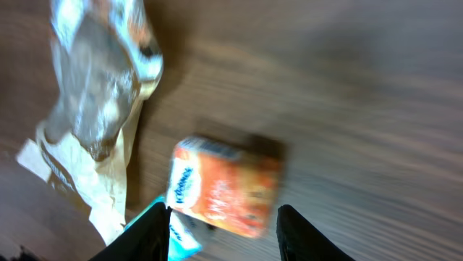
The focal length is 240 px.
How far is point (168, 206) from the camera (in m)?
0.18
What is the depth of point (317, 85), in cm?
14.3
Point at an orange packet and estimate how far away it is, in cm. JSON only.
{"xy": [224, 177], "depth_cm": 15.3}
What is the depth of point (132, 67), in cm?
15.7
